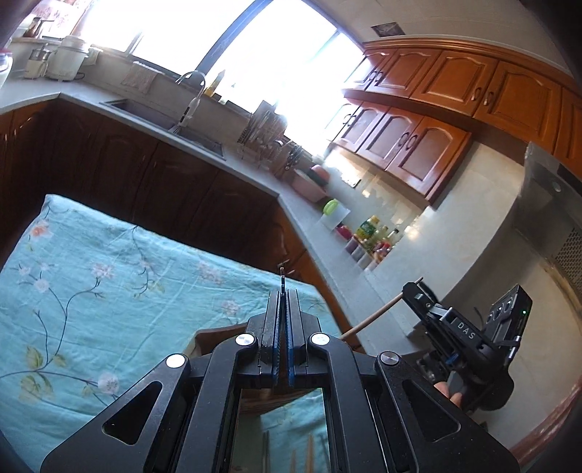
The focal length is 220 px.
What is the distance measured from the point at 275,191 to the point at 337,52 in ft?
4.75

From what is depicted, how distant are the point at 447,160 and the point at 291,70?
4.538 feet

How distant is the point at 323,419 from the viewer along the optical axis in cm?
31.1

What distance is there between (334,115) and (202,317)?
174.5 centimetres

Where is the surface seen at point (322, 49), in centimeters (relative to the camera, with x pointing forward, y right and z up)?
(136.1, 35.6, 159.2)

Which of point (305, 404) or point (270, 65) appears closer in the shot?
point (305, 404)

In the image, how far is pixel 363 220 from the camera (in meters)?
1.39

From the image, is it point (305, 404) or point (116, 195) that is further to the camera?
point (116, 195)

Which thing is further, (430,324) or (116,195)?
(116,195)

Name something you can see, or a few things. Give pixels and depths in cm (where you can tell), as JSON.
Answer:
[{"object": "thin dark utensil", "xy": [281, 277]}, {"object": "turquoise floral cloth", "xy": [108, 284], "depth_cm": 28.1}, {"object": "chopstick", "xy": [378, 312]}]

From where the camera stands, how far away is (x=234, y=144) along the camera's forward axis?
4.791 ft

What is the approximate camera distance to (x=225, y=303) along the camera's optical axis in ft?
1.41

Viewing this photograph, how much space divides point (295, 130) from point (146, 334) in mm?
1843

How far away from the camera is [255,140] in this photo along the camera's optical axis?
1.37 metres

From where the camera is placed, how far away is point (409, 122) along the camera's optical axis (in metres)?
0.96

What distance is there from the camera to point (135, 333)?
0.26 m

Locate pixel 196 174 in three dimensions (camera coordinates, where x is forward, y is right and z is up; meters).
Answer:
(1.042, -0.417, 0.325)

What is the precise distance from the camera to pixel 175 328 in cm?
31.2
